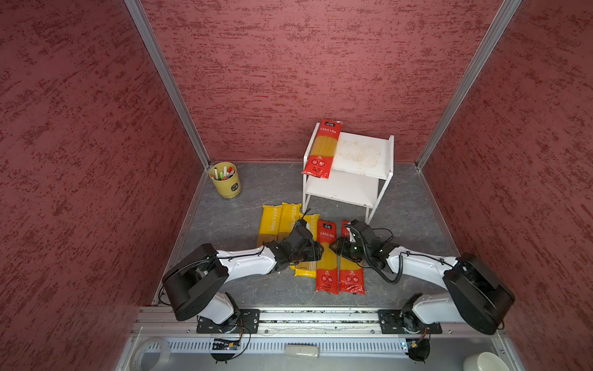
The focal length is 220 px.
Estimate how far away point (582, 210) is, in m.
0.54
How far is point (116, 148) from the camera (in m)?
0.67
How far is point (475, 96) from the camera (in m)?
0.88
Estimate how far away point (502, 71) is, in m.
0.76
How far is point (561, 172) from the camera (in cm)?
58.4
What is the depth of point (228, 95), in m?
0.96
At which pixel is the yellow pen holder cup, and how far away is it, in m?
(224, 175), 1.030 m
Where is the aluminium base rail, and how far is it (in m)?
(260, 322), 0.763 m
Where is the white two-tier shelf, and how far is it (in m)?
(362, 170), 0.758 m
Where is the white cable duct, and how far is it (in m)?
(275, 347), 0.716 m
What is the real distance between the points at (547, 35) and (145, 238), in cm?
138.8
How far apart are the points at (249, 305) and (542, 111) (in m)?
1.09
